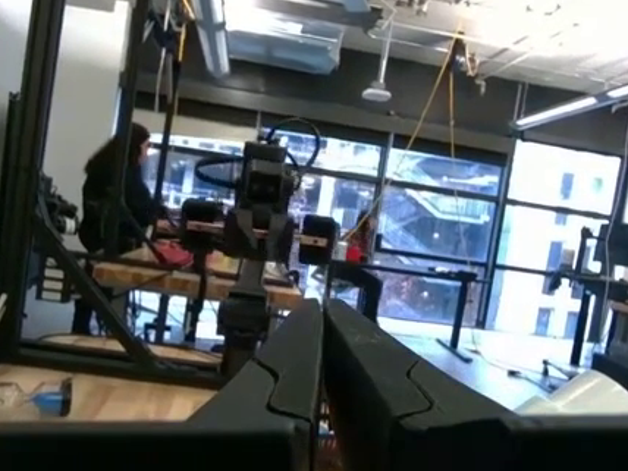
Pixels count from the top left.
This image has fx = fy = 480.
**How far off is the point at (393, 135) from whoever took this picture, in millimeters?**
Around 4595 mm

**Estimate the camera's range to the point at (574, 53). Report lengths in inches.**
Around 166.1 in

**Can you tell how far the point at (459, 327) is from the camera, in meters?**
Around 4.494 m

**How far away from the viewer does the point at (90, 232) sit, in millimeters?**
Around 1915 mm

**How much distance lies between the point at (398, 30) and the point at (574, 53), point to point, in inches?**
Around 59.4 in

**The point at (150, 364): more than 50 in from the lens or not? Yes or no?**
No

